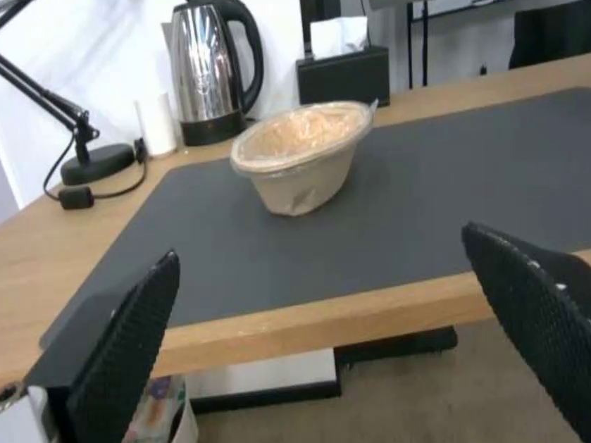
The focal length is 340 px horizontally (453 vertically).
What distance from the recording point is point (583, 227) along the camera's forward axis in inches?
10.66

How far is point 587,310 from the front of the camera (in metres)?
0.076

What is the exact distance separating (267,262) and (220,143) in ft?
1.590

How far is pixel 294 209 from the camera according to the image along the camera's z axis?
37.1 centimetres

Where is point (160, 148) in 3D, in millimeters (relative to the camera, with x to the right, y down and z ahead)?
(-281, -113, 706)

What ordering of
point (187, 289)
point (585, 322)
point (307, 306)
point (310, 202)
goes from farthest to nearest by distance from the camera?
point (310, 202) > point (187, 289) > point (307, 306) > point (585, 322)

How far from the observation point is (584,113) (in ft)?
1.620

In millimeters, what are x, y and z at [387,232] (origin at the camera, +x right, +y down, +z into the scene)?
(85, 8, 317)

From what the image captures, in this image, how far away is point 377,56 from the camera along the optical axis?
722 mm

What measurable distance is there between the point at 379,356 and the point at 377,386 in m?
0.121

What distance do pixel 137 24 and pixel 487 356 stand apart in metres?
1.400

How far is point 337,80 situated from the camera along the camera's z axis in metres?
0.732

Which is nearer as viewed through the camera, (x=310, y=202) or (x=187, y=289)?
(x=187, y=289)

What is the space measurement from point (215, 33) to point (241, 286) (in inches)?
21.47

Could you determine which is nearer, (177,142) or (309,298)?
(309,298)

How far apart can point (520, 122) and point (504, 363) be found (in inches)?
38.63

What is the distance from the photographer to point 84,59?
83.6 centimetres

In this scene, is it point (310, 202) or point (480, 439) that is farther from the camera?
point (480, 439)

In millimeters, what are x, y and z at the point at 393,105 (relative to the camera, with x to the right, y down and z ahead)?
(216, -190, 752)

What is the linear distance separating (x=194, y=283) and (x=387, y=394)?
3.527 feet

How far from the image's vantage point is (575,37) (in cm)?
113.2

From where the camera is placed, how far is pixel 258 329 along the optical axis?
0.777 ft

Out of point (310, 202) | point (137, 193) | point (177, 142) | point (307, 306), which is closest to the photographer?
point (307, 306)
